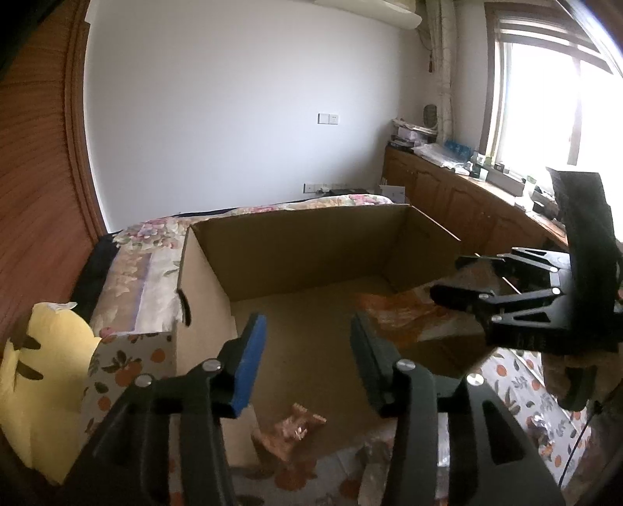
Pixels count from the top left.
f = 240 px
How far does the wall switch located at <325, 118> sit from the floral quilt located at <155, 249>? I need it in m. 1.57 metres.
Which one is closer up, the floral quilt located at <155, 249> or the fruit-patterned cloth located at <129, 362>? The fruit-patterned cloth.
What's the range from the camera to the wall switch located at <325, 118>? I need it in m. 1.67 metres.
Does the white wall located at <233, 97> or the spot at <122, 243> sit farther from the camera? The white wall located at <233, 97>.
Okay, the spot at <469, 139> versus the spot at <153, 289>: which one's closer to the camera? The spot at <153, 289>.
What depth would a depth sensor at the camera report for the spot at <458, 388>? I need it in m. 0.06 metres.
